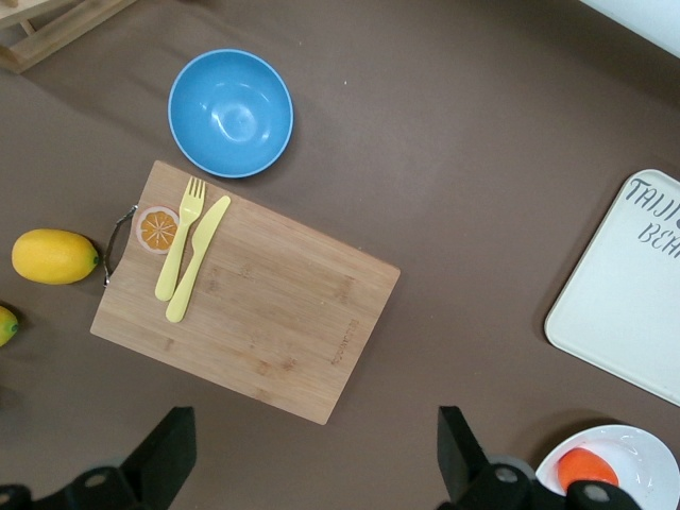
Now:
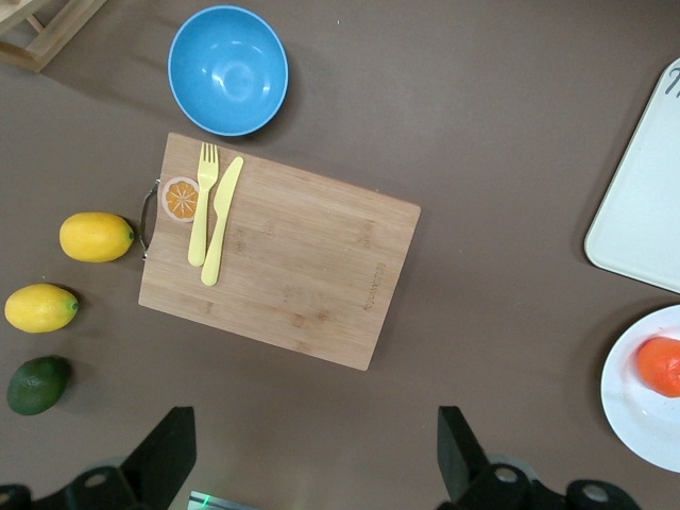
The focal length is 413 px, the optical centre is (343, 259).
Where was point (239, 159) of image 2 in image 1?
[226, 199]
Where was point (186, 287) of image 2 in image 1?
[147, 320]
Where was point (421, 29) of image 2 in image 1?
[422, 103]
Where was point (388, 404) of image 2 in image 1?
[341, 461]
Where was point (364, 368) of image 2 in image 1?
[323, 422]
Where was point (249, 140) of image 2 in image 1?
[239, 182]
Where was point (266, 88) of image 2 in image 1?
[265, 135]
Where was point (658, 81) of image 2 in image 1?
[621, 187]
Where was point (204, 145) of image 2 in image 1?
[192, 179]
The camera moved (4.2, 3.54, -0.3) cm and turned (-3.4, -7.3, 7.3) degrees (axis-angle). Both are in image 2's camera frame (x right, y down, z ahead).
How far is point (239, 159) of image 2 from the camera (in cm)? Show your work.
Match in image 1: (226, 199)
Lens distortion: small
With the camera's turn undone = (226, 199) rotated by (3.4, 7.3, -7.3) degrees = (272, 188)
Disparity in x = 272 - 239 = 33 px
Pixels from centre = 272 - 343 = -71 px
Depth = (focal length · move right - pixels from centre · move ahead) / disparity = (413 · 4.2 - (-71) · (-0.3)) / 33 = (1734.6 - 21.3) / 33 = 1713.3 / 33 = 51.9 cm
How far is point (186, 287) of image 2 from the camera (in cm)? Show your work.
Match in image 1: (147, 320)
Lens distortion: small
With the camera's turn undone = (147, 320) rotated by (3.4, 7.3, -7.3) degrees = (216, 313)
Disparity in x = 216 - 186 = 30 px
Pixels from centre = 216 - 343 = -127 px
Depth = (focal length · move right - pixels from centre · move ahead) / disparity = (413 · 4.2 - (-127) · (-0.3)) / 30 = (1734.6 - 38.1) / 30 = 1696.5 / 30 = 56.5 cm
